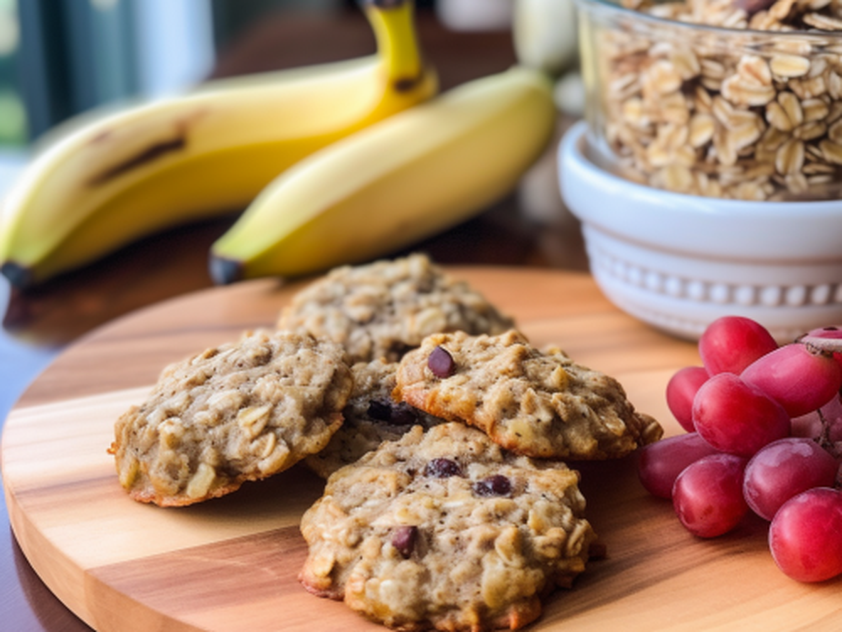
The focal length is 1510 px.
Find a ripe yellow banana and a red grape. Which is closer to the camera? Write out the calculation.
Ripe yellow banana: at (393, 179), depth: about 54.8 cm
Red grape: at (738, 417), depth: about 36.4 cm
Depths: 36.4 < 54.8
Closer to the camera: red grape
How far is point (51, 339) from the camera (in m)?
0.511
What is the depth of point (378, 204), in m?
0.545
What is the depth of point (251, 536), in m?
0.374
